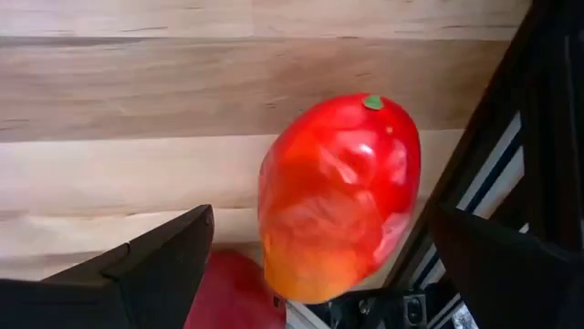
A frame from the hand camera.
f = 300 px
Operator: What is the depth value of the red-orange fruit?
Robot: 0.100 m
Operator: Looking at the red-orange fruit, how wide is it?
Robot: 0.060 m
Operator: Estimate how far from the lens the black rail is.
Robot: 0.145 m
